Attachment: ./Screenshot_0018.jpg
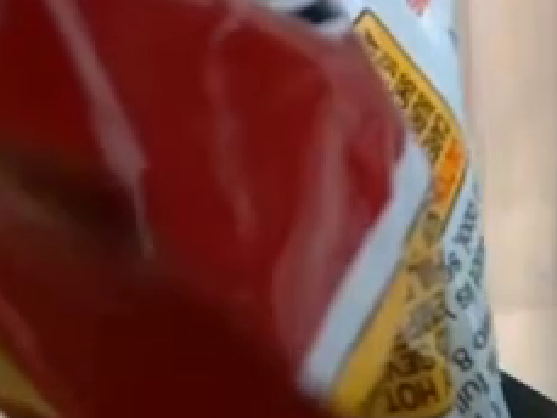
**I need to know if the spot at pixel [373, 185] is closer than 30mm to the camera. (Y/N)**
N

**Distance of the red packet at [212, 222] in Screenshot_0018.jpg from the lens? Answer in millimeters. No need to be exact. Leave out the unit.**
52

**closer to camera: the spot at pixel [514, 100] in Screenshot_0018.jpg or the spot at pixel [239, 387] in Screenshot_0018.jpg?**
spot at pixel [239, 387] in Screenshot_0018.jpg

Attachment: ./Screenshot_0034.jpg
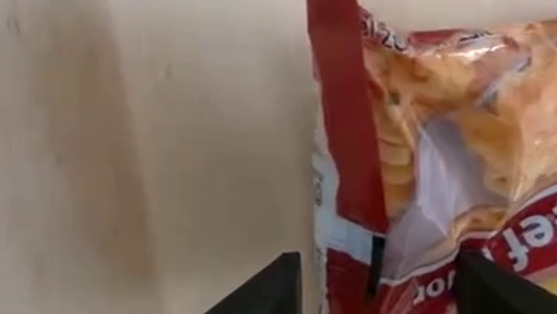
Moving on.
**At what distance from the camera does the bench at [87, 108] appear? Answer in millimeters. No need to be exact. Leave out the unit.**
102

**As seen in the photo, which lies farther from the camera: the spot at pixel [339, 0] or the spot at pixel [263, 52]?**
spot at pixel [263, 52]

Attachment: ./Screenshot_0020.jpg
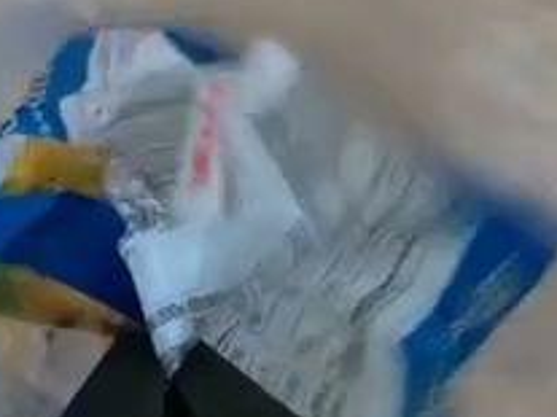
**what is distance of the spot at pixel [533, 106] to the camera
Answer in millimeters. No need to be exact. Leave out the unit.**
203

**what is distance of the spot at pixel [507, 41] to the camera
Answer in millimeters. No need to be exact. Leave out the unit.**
198

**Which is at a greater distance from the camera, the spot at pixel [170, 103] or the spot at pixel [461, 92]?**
spot at pixel [461, 92]

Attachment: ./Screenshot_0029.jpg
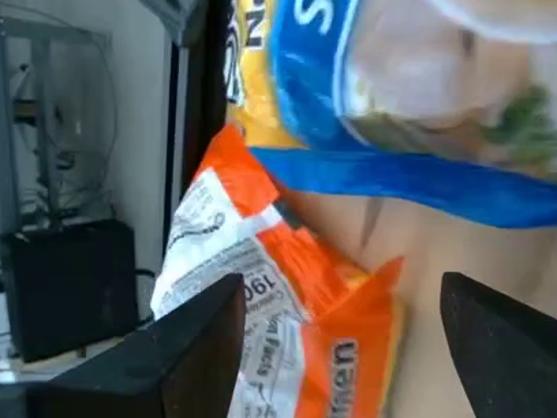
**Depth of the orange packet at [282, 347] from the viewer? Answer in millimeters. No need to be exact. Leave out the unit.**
141

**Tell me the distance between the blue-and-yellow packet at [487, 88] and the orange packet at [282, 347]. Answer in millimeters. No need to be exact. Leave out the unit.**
99

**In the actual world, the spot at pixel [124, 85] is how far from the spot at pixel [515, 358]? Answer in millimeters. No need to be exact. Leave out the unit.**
2278

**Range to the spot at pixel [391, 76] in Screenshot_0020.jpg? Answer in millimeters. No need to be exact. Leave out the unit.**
203

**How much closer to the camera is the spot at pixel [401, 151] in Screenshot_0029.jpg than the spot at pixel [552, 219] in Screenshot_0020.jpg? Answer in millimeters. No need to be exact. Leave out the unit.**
115

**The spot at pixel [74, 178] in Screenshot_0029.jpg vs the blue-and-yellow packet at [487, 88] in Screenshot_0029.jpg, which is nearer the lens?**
blue-and-yellow packet at [487, 88] in Screenshot_0029.jpg

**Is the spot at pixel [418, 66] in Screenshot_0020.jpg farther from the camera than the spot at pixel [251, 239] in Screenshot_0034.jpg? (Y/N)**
Y

